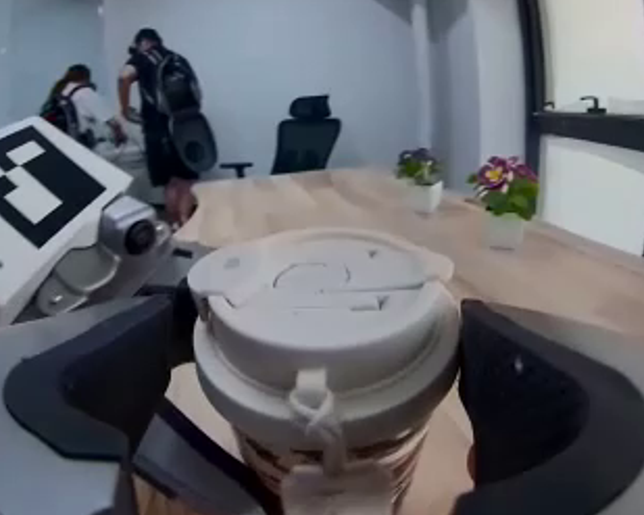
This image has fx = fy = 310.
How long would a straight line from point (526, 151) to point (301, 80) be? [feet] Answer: Approx. 6.2 feet.
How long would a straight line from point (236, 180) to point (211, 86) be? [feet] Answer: Approx. 6.4 feet.
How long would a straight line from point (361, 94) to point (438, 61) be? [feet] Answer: Approx. 2.4 feet.
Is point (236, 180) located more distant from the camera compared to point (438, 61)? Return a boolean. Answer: False
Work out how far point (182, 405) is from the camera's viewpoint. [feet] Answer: Approx. 0.9 feet.
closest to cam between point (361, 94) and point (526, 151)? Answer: Point (526, 151).
